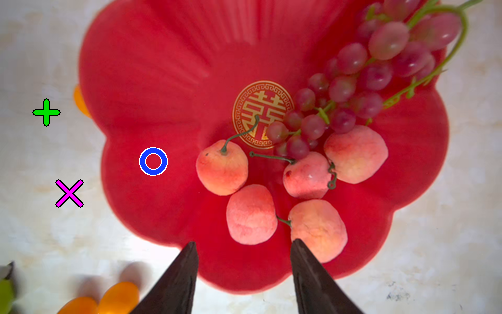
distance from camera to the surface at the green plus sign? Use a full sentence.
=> The depth of the surface at the green plus sign is 16.2 centimeters.
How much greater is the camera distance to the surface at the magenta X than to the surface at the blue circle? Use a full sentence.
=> How much farther the surface at the magenta X is than the surface at the blue circle from the camera: 3.0 centimeters.
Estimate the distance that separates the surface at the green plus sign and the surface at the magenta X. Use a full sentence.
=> The surface at the green plus sign and the surface at the magenta X are 7.4 centimeters apart.
